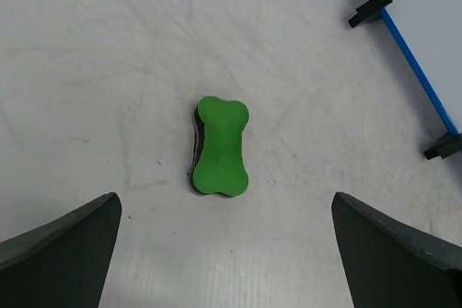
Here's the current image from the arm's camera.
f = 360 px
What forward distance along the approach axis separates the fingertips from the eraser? 88 mm.
